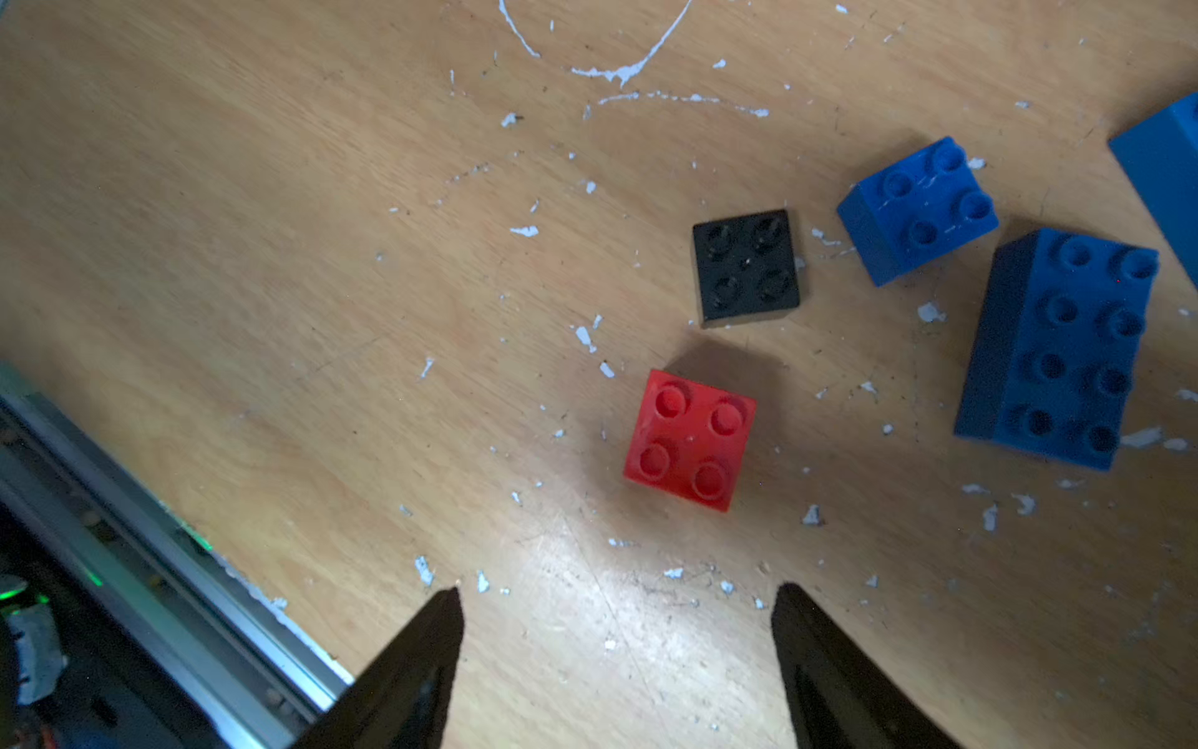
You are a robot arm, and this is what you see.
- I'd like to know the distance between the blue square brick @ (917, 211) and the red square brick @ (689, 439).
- 10.1cm
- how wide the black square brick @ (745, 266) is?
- 3.2cm
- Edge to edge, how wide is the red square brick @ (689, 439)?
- 3.1cm
